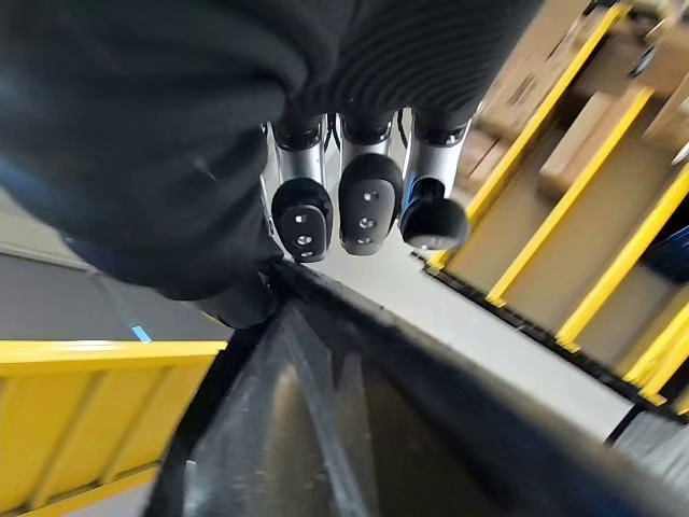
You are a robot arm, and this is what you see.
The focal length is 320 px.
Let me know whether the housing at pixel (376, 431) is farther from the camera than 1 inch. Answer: Yes
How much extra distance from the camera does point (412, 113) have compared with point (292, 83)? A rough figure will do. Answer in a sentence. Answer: Point (412, 113) sits 2 inches further back.
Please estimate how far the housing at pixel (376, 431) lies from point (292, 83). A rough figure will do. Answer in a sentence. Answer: It comes to 3 inches.
